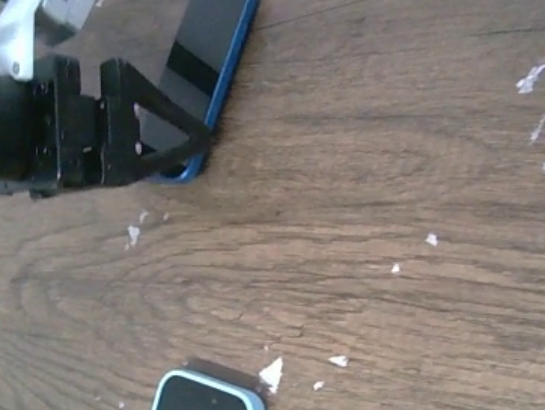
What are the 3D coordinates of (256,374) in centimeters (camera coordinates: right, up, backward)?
(-0.8, -9.2, -31.6)

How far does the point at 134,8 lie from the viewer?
1.699ft

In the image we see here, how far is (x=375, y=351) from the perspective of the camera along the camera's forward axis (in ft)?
0.901

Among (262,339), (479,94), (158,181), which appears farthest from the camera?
(158,181)

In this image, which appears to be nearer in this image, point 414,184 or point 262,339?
point 414,184

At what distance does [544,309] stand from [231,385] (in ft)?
0.547

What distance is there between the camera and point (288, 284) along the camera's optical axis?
32.1 centimetres

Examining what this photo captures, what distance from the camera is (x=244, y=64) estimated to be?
1.328 ft

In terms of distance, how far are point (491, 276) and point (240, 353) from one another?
5.82 inches

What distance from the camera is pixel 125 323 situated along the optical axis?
1.307 ft

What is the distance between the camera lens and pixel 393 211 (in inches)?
11.55

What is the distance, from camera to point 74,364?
0.420 metres

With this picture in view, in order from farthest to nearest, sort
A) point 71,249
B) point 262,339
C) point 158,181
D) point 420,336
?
point 71,249 → point 158,181 → point 262,339 → point 420,336

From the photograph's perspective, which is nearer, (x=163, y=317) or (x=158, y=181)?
(x=163, y=317)

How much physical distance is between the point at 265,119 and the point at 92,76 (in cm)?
22.0

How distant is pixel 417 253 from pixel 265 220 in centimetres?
10.2

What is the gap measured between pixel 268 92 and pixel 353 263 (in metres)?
0.136

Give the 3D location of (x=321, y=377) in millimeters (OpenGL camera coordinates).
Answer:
(25, -87, -289)

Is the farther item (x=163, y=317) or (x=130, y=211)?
(x=130, y=211)

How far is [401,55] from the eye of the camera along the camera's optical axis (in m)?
0.323

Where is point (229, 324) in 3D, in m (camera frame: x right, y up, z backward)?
(-0.024, -0.069, -0.339)

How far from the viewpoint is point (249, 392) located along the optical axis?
0.994ft

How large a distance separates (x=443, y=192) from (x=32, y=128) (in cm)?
21.2
